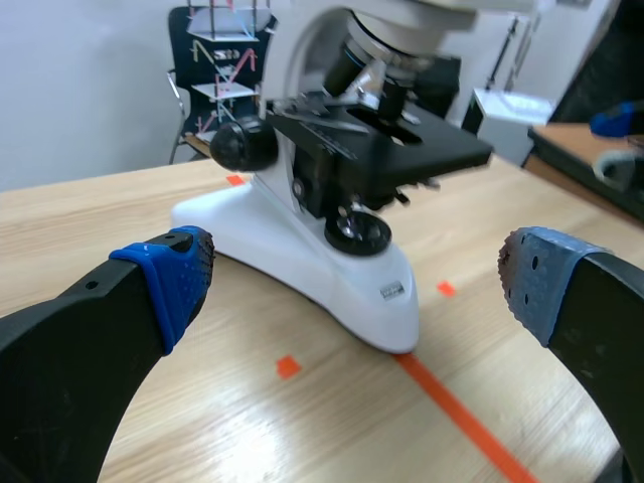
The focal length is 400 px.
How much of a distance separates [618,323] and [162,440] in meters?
0.29

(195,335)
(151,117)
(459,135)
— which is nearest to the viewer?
(459,135)

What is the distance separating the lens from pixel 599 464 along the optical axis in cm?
31.4

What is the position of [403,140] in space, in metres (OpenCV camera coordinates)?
(0.063, -0.089, 0.323)

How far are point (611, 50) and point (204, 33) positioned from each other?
48.35 inches

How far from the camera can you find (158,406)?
11.76 inches

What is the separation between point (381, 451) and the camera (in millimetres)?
297

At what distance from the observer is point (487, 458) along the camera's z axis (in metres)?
0.30

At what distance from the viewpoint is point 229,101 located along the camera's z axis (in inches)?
49.68

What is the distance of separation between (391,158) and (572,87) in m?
1.39

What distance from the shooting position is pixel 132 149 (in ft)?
4.70

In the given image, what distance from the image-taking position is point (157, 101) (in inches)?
55.71

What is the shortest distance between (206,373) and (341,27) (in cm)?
31.0

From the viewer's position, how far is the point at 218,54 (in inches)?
49.25

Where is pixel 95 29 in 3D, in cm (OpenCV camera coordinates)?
(-69.3, -66.1, 117.8)

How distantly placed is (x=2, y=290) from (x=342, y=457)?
34.0 centimetres

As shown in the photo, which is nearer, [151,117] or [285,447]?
[285,447]

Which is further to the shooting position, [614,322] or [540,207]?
[540,207]

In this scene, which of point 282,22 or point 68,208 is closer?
point 282,22

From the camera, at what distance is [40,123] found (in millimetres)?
1202

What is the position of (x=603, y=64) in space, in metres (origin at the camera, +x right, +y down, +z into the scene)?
(0.851, -0.564, 1.199)

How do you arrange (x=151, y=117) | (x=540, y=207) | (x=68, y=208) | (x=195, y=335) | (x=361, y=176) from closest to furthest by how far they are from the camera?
(x=361, y=176) → (x=195, y=335) → (x=68, y=208) → (x=540, y=207) → (x=151, y=117)

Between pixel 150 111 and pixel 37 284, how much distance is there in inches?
48.01
